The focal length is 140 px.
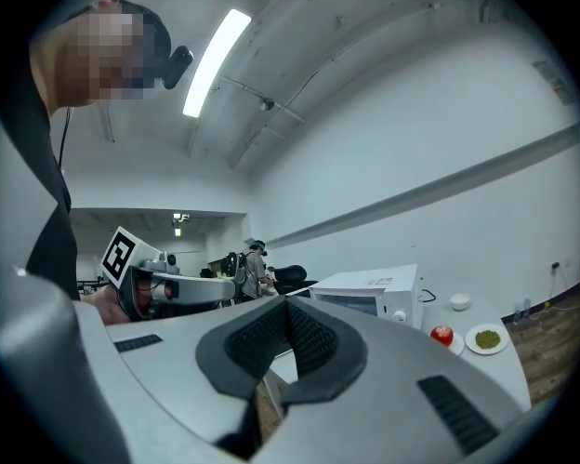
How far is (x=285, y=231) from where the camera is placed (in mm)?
2209

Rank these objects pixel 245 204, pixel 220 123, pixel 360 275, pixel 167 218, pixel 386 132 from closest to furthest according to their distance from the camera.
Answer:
pixel 360 275
pixel 386 132
pixel 220 123
pixel 245 204
pixel 167 218

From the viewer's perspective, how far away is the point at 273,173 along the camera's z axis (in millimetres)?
2361

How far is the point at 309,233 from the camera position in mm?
2007

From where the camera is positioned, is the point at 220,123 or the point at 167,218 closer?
the point at 220,123

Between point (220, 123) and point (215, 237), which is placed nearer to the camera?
point (220, 123)

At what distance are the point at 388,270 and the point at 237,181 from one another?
9.610 ft

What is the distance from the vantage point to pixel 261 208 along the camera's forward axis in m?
2.677

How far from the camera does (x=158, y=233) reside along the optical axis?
12.735 feet

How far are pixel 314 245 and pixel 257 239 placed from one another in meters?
1.210

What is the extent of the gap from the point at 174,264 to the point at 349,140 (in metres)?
1.814

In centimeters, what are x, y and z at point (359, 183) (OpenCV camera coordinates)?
(72.6, -50.4, 134.1)

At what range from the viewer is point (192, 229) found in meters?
4.685

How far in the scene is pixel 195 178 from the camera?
85.31 inches

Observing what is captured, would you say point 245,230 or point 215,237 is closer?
point 245,230

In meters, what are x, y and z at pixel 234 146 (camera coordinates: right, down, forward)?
(-1.056, -1.628, 2.329)

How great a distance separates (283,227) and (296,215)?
13.43 inches

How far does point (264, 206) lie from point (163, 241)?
4.280 m

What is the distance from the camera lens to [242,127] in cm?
195.2

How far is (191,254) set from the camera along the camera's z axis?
4.564 meters

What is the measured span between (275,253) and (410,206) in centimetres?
217.7

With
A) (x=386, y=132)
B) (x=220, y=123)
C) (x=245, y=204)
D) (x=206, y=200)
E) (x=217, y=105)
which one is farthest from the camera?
(x=245, y=204)

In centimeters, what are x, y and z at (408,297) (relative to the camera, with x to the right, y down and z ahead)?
(32.1, 17.9, 29.7)
